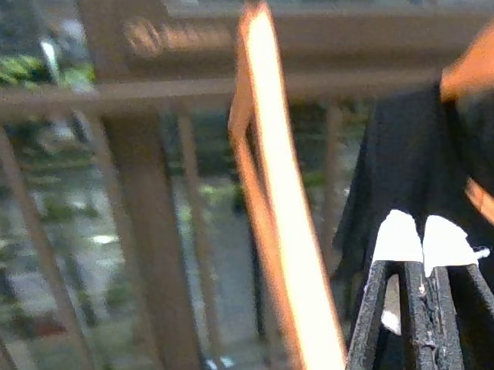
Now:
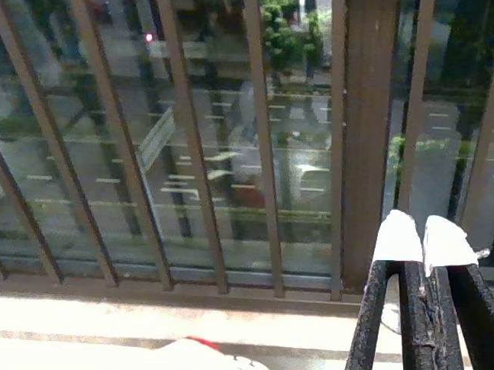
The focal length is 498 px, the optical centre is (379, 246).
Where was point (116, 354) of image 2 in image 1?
out of view
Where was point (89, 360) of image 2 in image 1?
out of view
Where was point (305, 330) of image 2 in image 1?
out of view
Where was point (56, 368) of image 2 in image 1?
out of view
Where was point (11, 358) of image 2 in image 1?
out of view
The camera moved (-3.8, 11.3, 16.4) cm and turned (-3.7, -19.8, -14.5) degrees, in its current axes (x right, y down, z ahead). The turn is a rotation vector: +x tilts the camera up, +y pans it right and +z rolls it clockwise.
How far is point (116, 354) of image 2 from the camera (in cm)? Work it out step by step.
Match in image 1: out of view, so can't triangulate
Depth ≈ 126.8 cm
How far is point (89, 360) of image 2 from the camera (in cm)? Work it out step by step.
Match in image 1: out of view, so can't triangulate
Depth ≈ 125.4 cm
